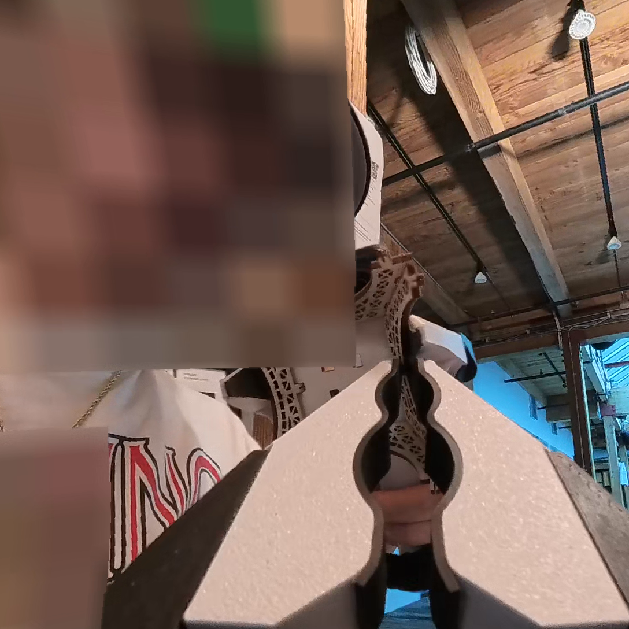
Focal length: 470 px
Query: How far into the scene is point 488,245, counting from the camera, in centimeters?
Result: I'd estimate 449.5 cm.
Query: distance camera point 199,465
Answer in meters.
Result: Approximately 0.349 m.
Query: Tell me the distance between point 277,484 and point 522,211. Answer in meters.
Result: About 3.969 m.
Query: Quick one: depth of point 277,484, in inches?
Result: 3.3 in from the camera.
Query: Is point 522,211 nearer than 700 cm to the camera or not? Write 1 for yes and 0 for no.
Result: 1
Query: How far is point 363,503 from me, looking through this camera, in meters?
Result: Depth: 0.077 m.
